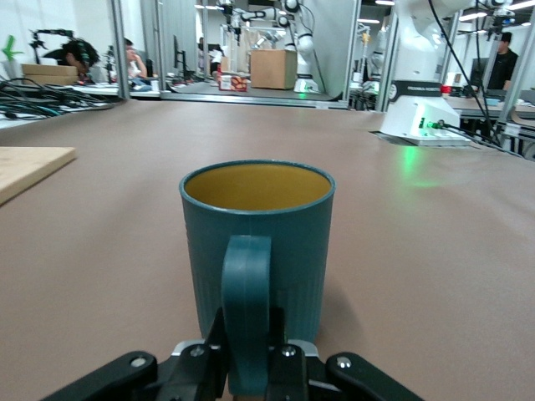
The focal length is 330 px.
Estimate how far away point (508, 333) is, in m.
0.209
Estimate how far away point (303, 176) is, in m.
0.195
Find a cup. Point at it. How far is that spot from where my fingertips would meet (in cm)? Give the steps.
Where the fingertips would meet: at (249, 326), depth ≈ 16.4 cm
Cup: at (257, 215), depth ≈ 13.6 cm
Ahead = object depth - fingertip depth = 13.6 - 16.4 = -2.8 cm
Right of the fingertips ≈ 0.5 cm
Down from the fingertips ≈ -5.8 cm
Straight-line distance = √(ahead² + right² + down²) = √((-2.8)² + 0.5² + (-5.8)²) = 6.5 cm
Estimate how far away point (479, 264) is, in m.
0.287
